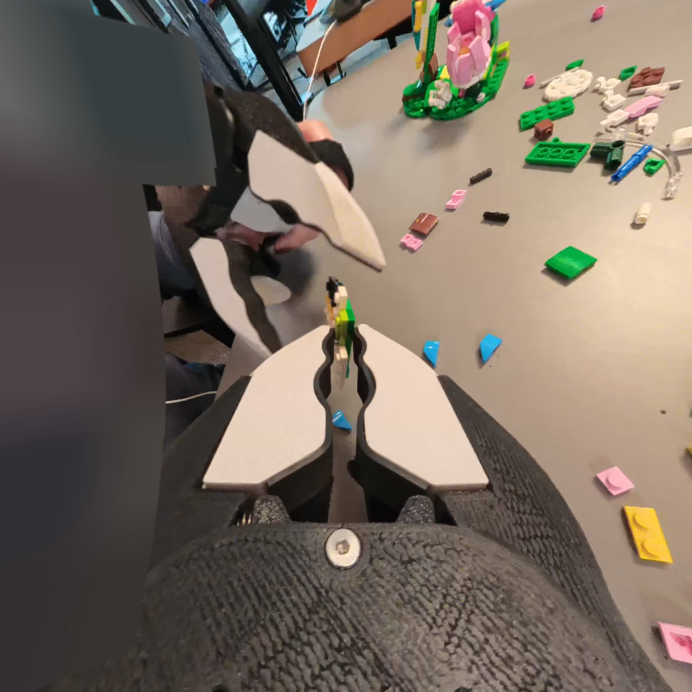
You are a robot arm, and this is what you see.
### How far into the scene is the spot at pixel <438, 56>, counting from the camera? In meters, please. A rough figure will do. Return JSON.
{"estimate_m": 0.33}

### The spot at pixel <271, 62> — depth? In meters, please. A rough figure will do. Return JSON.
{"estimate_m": 0.44}

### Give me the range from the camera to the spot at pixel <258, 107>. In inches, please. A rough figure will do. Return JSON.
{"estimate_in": 6}

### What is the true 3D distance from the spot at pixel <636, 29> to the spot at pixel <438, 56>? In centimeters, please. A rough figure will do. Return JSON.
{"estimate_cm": 19}

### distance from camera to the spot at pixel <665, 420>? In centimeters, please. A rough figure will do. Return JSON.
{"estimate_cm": 12}

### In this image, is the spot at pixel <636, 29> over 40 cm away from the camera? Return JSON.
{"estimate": false}

